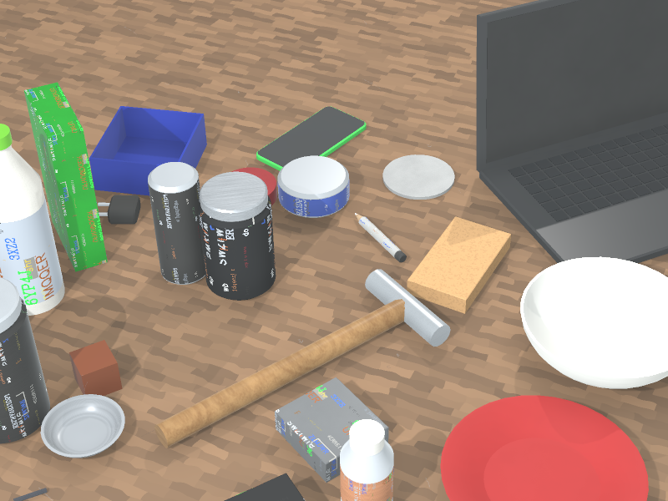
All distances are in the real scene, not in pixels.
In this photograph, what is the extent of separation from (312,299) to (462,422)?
0.24 metres

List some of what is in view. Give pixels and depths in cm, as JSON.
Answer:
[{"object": "bowl", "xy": [83, 426], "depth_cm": 112.6}, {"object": "box", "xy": [459, 265], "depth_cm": 127.4}]

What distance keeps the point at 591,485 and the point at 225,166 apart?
2.059ft

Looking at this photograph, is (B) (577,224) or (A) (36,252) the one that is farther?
(B) (577,224)

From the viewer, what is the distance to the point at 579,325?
4.012 feet

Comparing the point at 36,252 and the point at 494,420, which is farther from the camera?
the point at 36,252

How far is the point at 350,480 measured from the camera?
1005mm

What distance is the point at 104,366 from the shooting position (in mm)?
1141

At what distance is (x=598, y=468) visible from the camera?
107.5 cm

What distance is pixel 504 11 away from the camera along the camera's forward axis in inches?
52.09

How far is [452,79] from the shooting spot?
1606 mm

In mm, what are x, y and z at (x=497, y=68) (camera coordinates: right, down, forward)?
(189, -211, 1357)

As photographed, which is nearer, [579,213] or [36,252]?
[36,252]

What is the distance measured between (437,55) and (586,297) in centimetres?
54.3

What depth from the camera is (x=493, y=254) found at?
50.68 inches

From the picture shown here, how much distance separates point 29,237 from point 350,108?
521 millimetres

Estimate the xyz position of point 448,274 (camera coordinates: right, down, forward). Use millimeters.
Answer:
(124, 26, 1263)

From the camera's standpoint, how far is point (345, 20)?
5.702 ft
